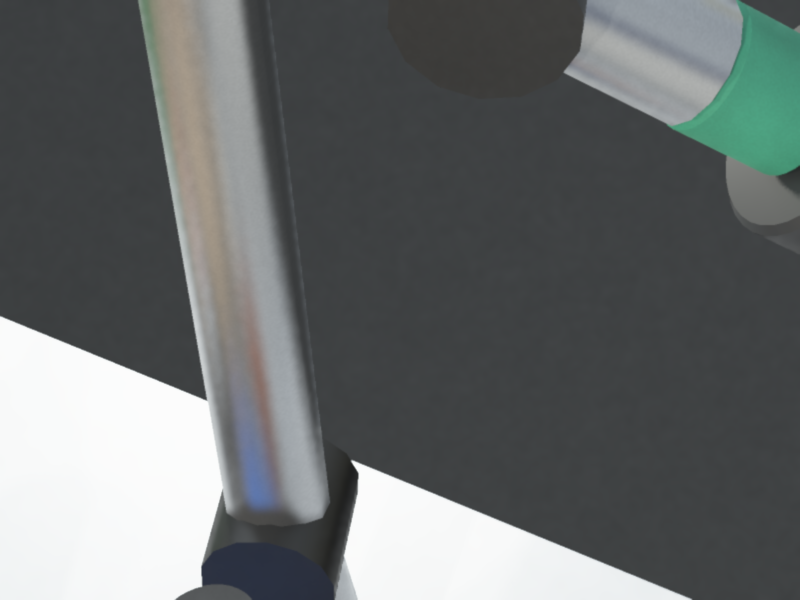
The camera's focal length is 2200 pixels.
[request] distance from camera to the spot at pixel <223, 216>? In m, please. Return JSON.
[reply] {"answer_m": 0.721}
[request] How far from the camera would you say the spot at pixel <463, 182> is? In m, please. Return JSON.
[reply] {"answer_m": 2.335}
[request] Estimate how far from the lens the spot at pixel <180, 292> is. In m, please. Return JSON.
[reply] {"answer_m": 2.290}
